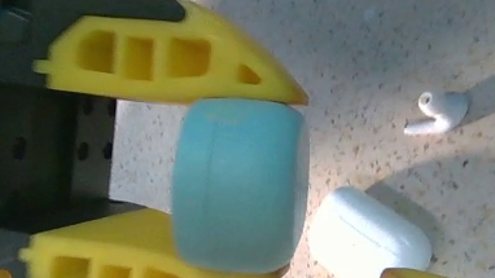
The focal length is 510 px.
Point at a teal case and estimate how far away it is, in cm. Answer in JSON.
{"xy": [237, 185], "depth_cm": 10.6}
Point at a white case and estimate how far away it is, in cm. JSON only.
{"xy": [371, 242], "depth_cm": 24.4}
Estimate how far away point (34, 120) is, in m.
0.154
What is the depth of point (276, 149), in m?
0.106
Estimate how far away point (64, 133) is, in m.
0.167
